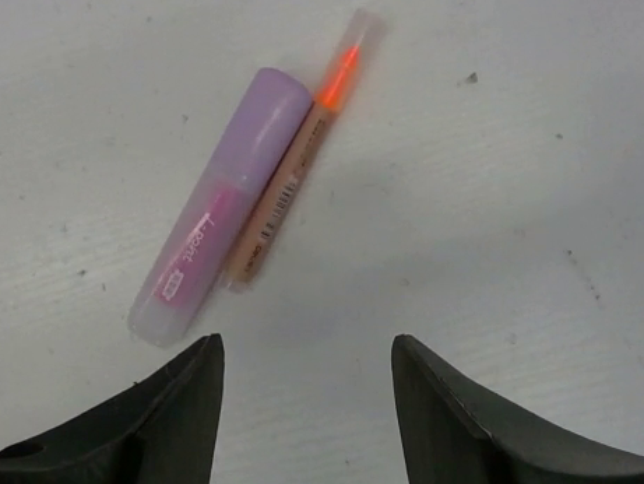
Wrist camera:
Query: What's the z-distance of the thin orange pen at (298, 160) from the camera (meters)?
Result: about 0.215 m
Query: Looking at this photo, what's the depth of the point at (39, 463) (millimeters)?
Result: about 63 mm
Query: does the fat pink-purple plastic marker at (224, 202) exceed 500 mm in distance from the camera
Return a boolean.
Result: false
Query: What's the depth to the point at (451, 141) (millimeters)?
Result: about 219 mm
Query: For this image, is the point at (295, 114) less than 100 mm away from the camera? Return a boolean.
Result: false
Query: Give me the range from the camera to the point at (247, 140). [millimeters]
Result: about 211 mm
